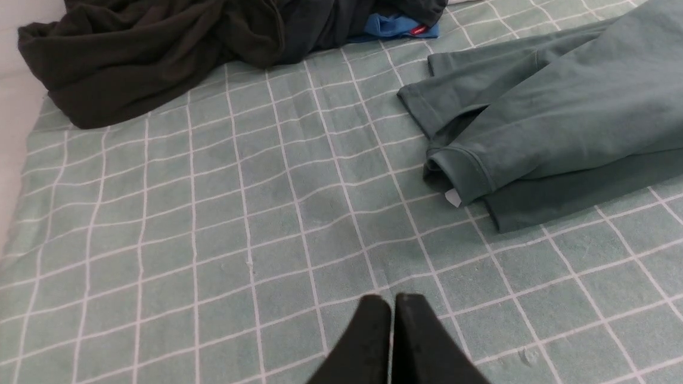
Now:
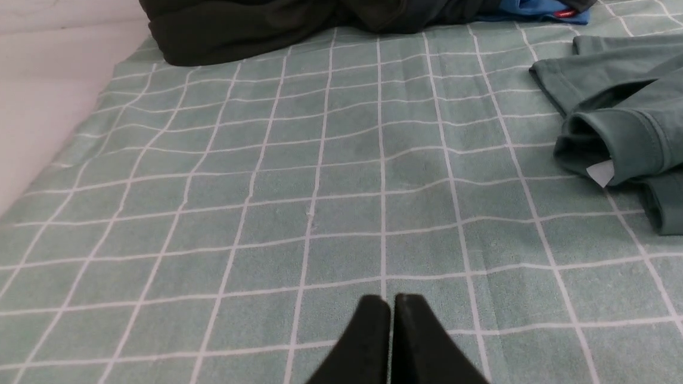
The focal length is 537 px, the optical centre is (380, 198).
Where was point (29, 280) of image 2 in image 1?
[34, 368]
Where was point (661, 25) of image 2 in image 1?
[494, 31]
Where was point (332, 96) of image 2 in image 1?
[240, 144]
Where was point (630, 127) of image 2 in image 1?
[465, 167]
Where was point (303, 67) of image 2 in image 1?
[206, 115]
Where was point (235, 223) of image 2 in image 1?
[190, 283]
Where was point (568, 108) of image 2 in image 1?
[430, 132]
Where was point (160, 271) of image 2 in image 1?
[142, 336]
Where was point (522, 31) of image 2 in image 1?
[387, 53]
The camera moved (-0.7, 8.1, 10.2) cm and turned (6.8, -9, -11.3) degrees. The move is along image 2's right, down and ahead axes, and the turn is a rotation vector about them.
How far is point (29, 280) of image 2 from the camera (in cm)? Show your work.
Same point in image 1: (34, 368)
Lens distortion: small
With the camera's turn undone = (34, 368) rotated by (-6.8, 9, 11.3) degrees = (103, 361)
Disparity in y = 361 − 280 = 81 px
Pixels from centre = 361 − 198 = 163 px
Depth = (focal length × move down − pixels from centre × move ahead) ÷ disparity = (537 × 8.1 − 163 × 10.2) ÷ 81 = (4349.7 − 1662.6) ÷ 81 = 2687.1 ÷ 81 = 33.2 cm
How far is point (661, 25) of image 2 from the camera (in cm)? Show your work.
Same point in image 1: (494, 31)
Lens distortion: small
With the camera's turn undone = (494, 31) rotated by (-6.8, 9, 11.3) degrees = (607, 126)
Disparity in y = 126 − 25 = 101 px
Pixels from centre = 126 − 198 = -72 px
Depth = (focal length × move down − pixels from centre × move ahead) ÷ disparity = (537 × 8.1 − (-72) × 10.2) ÷ 101 = (4349.7 − (-734.4)) ÷ 101 = 5084.1 ÷ 101 = 50.3 cm
